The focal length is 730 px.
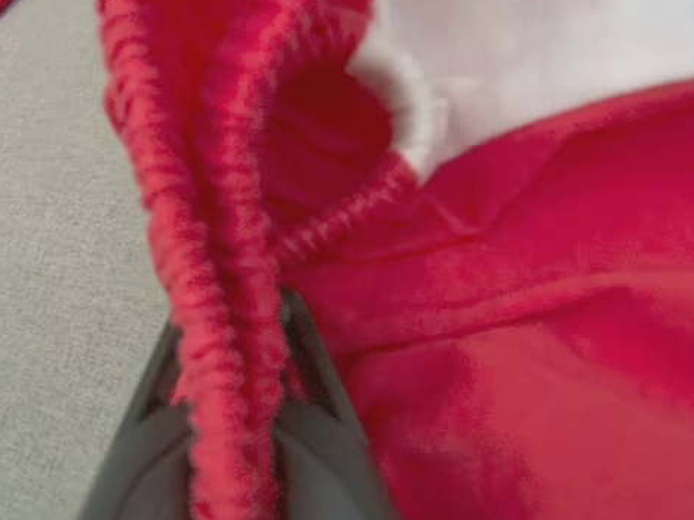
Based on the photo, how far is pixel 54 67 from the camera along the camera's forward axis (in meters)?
0.335

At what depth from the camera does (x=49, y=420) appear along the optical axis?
248 millimetres

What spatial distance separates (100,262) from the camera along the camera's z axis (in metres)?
0.261

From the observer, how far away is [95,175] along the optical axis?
0.281 metres

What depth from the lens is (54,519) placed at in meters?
0.232

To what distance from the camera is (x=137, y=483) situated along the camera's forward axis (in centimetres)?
6.9
